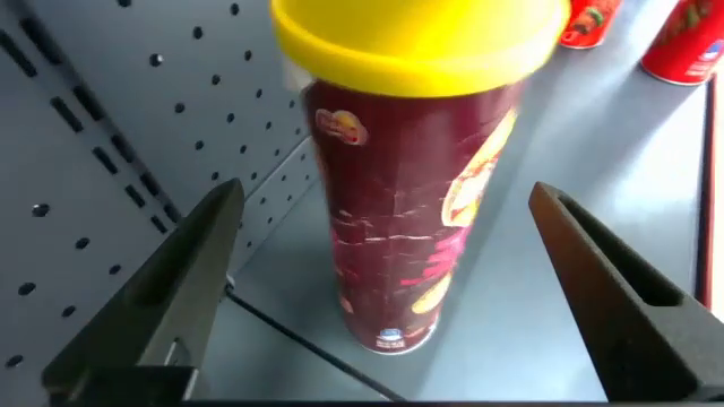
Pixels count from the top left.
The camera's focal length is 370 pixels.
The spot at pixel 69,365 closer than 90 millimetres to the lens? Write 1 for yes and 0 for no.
1
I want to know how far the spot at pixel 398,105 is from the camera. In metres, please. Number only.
0.097
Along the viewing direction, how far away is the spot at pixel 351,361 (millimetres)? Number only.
241
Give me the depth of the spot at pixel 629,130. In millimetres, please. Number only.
365
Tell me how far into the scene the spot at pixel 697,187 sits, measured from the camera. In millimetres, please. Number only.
315
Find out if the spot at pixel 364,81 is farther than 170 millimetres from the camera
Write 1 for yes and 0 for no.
0
